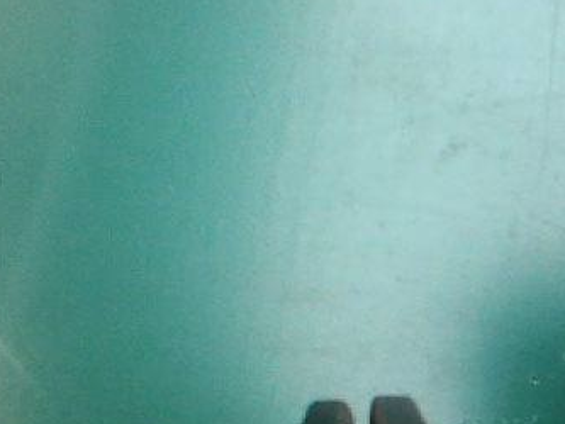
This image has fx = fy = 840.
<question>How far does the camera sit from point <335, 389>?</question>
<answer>That's 26.0 centimeters.</answer>
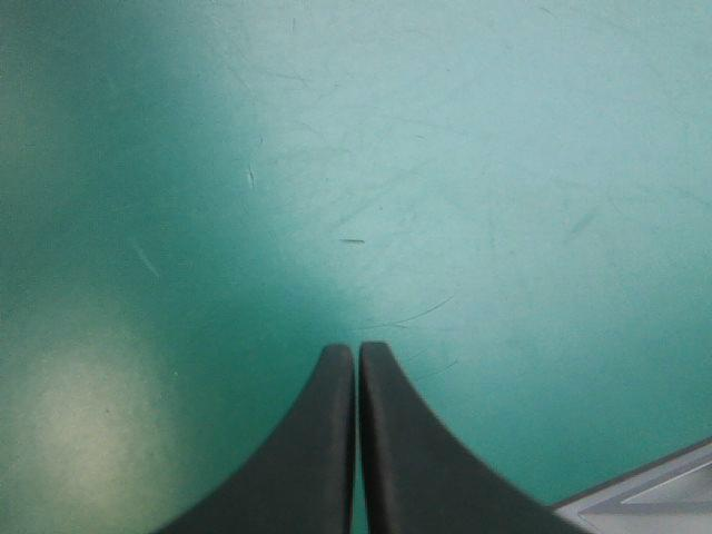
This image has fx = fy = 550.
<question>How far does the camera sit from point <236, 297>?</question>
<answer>That's 22.9 centimeters.</answer>
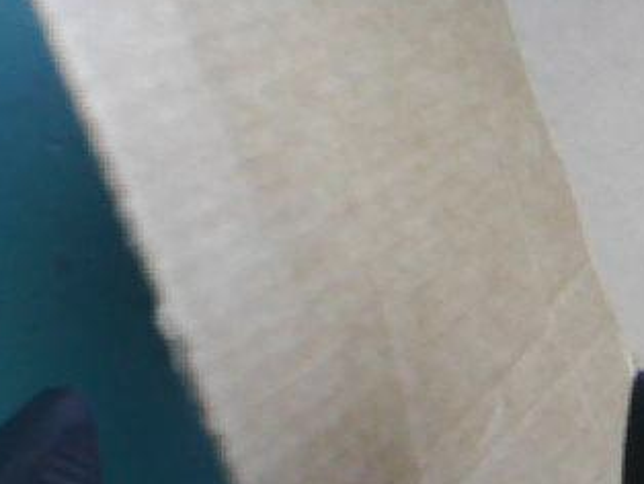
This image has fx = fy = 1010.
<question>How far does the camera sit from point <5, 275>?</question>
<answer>That's 23.0 centimeters.</answer>
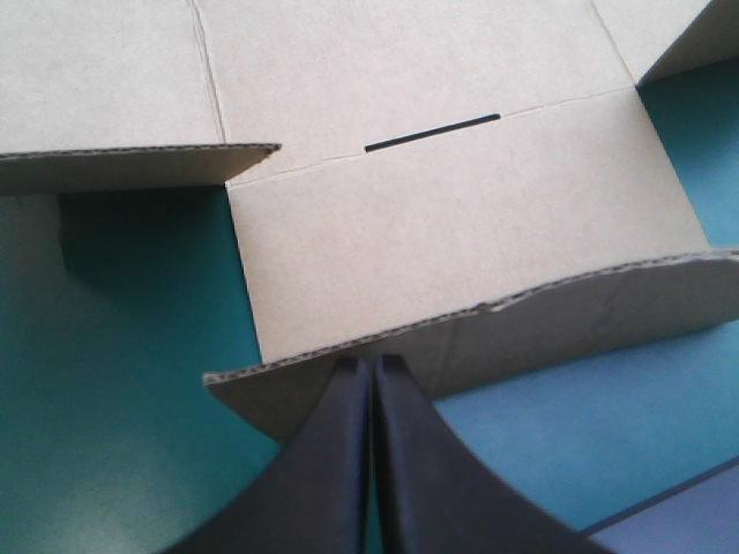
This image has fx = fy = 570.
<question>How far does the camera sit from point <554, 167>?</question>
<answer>That's 24.2 centimeters.</answer>
